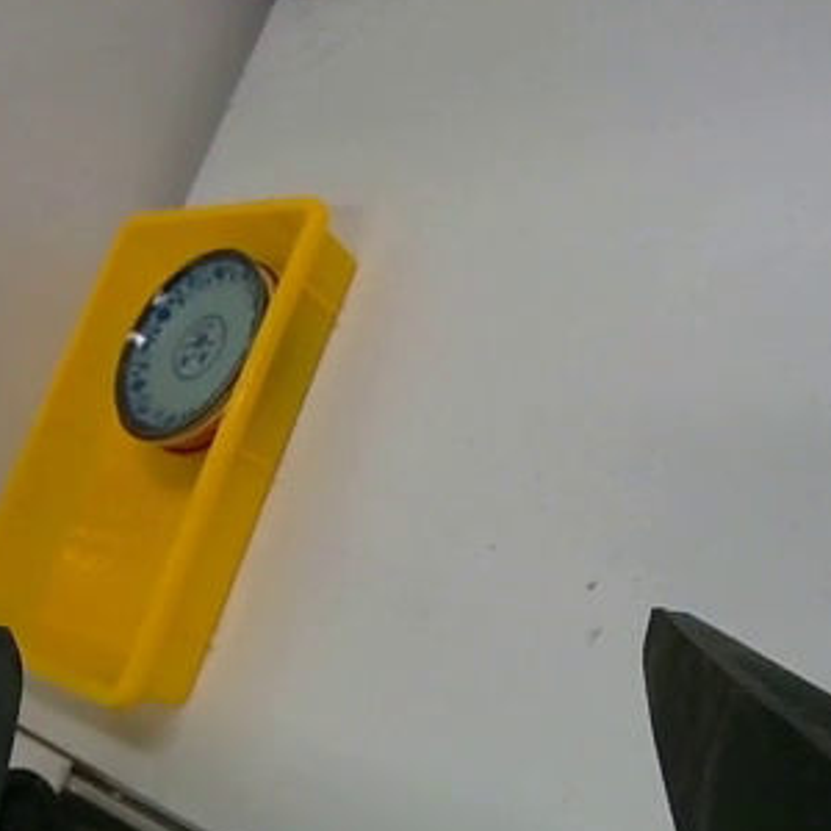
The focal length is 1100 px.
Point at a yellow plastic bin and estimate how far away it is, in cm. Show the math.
Pixel: (114, 547)
Edges: (59, 683), (245, 205)
Size in pixels = √((245 − 59)² + (683 − 205)²) = 513 px
Physical size ≈ 36.8 cm
Distance = focal length × physical size / size in pixels = 1100 × 36.8 / 513 = 78.9 cm
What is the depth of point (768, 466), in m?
0.533
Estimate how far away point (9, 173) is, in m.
0.909
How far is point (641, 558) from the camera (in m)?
0.558
